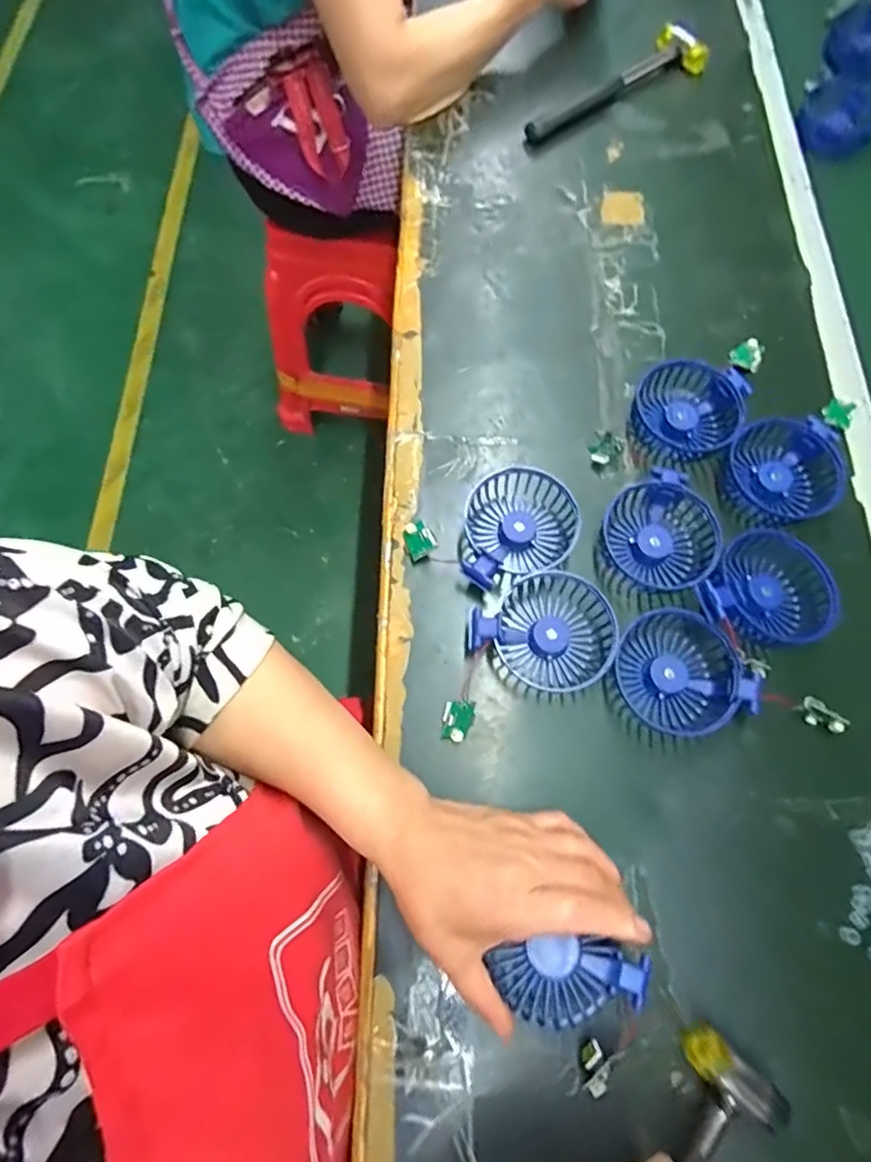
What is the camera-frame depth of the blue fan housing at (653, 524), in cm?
44.9
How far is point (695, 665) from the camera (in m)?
0.393
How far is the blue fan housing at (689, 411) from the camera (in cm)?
48.3
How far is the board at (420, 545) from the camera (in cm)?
45.4
